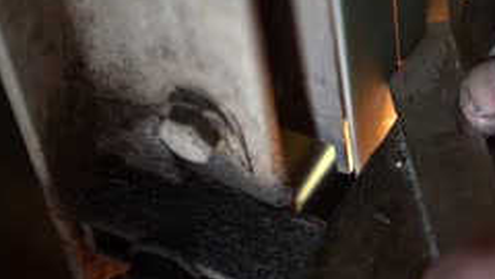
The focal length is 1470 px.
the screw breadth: 0.5 inches.
